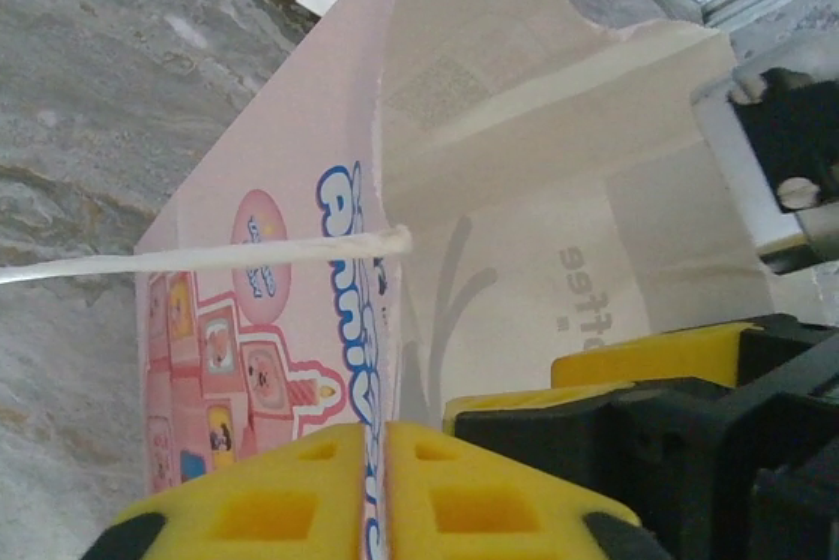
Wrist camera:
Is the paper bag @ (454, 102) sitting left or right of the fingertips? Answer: right
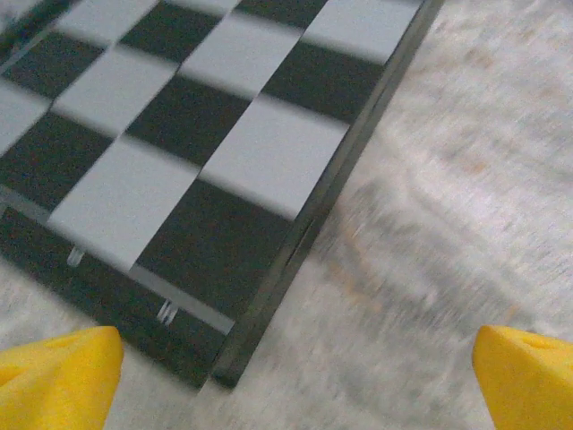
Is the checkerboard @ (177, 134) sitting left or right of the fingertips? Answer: left
